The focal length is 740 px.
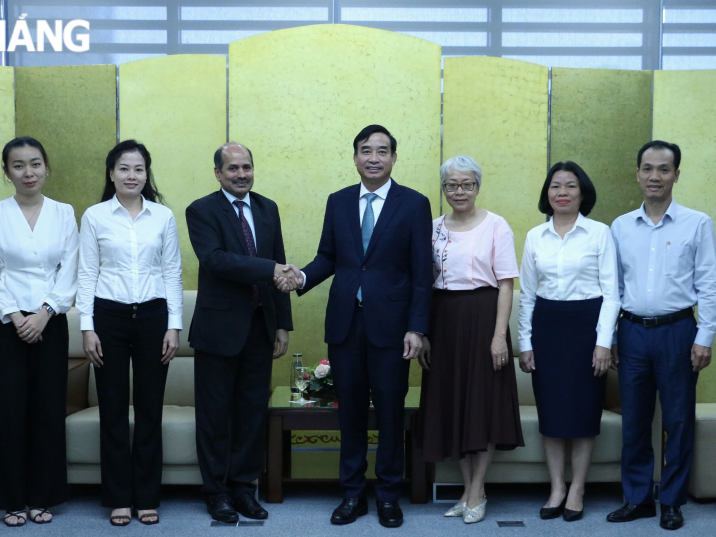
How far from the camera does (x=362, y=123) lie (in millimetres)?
4507

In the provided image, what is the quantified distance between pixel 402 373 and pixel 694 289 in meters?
1.34

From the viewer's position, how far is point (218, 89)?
4480 mm

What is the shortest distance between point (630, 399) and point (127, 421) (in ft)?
7.30

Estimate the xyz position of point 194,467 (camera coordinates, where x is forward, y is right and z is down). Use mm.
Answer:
(3499, -780, 951)

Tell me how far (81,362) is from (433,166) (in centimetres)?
231

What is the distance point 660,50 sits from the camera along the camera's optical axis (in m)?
4.86

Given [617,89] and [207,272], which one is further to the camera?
[617,89]

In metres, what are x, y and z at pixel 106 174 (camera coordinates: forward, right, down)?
(3.25, -1.12, -0.42)

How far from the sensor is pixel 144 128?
4462 millimetres

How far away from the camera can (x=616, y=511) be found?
3.35 meters

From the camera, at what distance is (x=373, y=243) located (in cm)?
316

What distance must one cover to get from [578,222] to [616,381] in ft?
3.14

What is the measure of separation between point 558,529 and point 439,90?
2589 millimetres

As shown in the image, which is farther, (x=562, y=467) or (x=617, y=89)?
(x=617, y=89)

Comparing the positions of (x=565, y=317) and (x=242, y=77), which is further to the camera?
(x=242, y=77)

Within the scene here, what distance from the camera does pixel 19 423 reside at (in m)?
3.13

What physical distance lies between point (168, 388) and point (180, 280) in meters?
1.07

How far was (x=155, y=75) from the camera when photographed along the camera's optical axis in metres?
4.45

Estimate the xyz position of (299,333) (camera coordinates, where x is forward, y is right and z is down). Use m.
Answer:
(4.57, -0.37, 0.41)

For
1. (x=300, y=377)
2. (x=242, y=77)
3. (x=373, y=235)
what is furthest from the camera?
(x=242, y=77)

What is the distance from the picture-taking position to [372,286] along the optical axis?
314cm

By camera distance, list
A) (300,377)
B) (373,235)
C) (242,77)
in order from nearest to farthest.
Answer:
(373,235) < (300,377) < (242,77)
